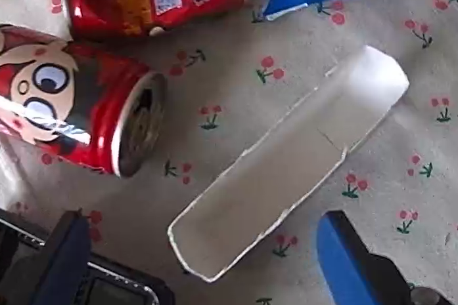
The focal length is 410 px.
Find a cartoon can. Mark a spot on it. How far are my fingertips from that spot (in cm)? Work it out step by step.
Where the fingertips would meet: pixel (201, 221), depth ~ 13.1 cm
Cartoon can: pixel (85, 104), depth ~ 14.6 cm
Forward = object depth - fingertip depth = 14.6 - 13.1 = 1.5 cm
Right of the fingertips ~ -4.3 cm
Down from the fingertips ~ -3.9 cm
Total distance = sqrt(forward**2 + right**2 + down**2) = sqrt(1.5**2 + (-4.3)**2 + (-3.9)**2) = 6.0 cm
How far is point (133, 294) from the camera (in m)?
0.164
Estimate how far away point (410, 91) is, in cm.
17.3
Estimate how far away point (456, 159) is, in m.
0.160
